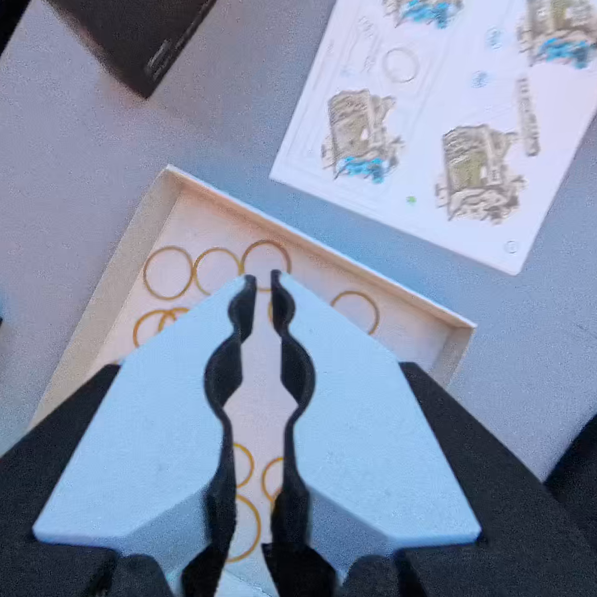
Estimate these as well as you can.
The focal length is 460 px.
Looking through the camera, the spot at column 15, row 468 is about 7.0cm away.
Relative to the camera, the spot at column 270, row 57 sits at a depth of 25.9cm.
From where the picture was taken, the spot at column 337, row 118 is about 25.4cm away.
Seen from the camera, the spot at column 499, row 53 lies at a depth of 24.7cm.
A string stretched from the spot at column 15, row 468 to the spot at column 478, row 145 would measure 25.1cm.
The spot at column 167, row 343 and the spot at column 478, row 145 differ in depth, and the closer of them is the spot at column 167, row 343.
